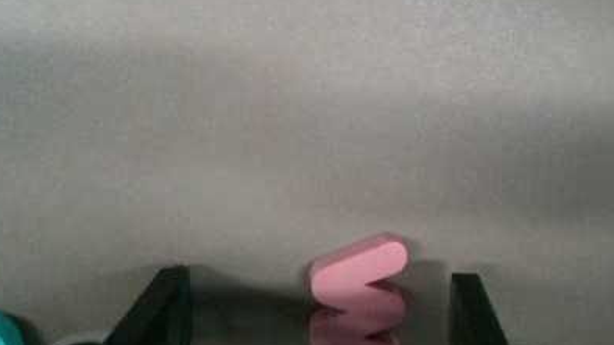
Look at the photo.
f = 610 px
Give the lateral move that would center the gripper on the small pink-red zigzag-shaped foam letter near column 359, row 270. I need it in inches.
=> 0.4 in to the right
